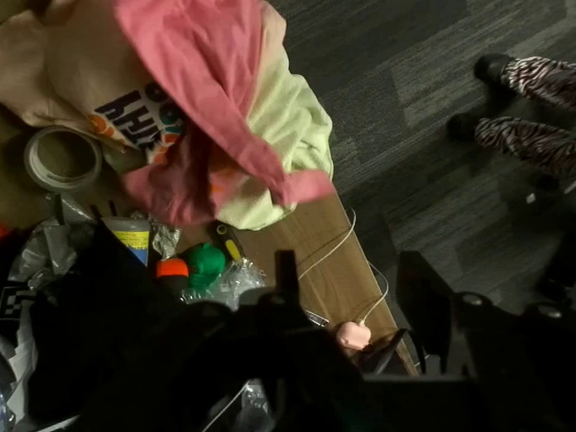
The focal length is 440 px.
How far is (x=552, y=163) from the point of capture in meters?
1.462

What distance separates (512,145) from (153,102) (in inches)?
55.54

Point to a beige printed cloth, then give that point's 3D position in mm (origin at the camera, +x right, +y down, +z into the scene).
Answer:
[75,78], at (-265, -172, 541)

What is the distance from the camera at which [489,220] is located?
1932mm

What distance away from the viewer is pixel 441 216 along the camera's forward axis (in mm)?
1839

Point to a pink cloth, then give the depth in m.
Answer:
(219,72), 0.527 m

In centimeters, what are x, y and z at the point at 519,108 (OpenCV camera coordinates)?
(89.7, -41.5, 175.0)

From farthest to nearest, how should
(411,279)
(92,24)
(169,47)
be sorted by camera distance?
(92,24) → (169,47) → (411,279)

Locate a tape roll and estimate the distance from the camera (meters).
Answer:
(33, 162), 0.547 meters

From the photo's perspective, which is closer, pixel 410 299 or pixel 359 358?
pixel 410 299

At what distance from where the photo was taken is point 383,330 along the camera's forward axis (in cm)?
91.7

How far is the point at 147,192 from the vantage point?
58.8 centimetres

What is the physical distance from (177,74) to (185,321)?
17.15 inches

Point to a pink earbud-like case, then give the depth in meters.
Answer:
(353, 335), 0.863 meters

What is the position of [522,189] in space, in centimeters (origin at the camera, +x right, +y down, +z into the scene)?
(99.7, -11.1, 192.5)

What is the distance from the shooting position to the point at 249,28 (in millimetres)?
548

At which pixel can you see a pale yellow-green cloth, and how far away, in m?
(297, 123), 0.661 m

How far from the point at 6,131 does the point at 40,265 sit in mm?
181

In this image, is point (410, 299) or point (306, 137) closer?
point (410, 299)

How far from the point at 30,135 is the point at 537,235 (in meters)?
2.102

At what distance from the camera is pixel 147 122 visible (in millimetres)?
557

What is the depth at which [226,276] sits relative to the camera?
0.692 meters
